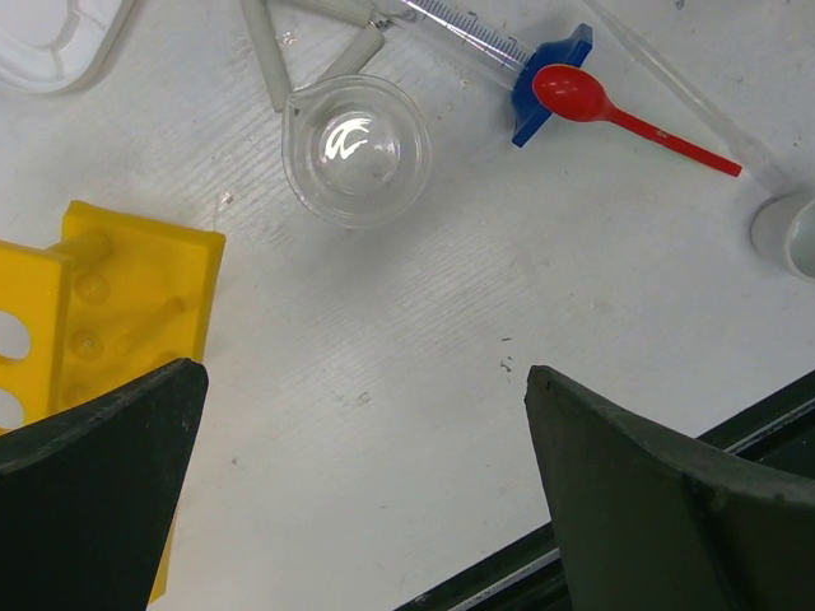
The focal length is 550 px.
With the gripper as reference, the small white cup at (814,229) sits to the right.
Horizontally, the blue cap is offset from the gripper to the right.
The off-center distance of the yellow holed tube rack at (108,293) from the gripper centerline is 13.6 centimeters to the left.
In the left-right direction, the white lid at (33,41) is displaced from the claw by 16.0 centimeters to the left.
Counting only the direction the gripper points, the white lid at (33,41) is ahead of the jaw tips by 17.6 centimeters.
